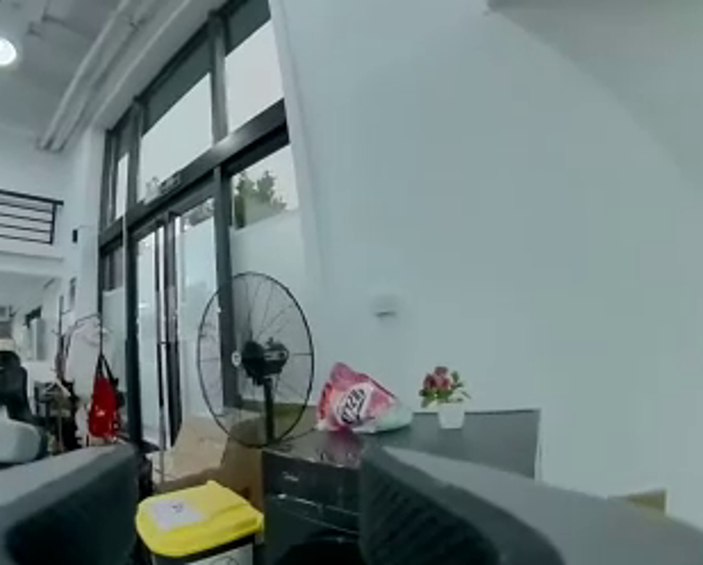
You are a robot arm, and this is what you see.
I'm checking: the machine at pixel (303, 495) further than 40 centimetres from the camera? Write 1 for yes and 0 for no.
1
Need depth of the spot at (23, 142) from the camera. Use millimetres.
About 3208 millimetres from the camera.
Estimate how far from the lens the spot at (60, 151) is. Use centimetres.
Approximately 371.3 centimetres.
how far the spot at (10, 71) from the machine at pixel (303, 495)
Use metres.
Close to 5.378 metres.
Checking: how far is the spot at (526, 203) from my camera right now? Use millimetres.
It's roughly 1266 millimetres from the lens.
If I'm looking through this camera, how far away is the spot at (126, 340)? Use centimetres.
It's roughly 290.3 centimetres from the lens.
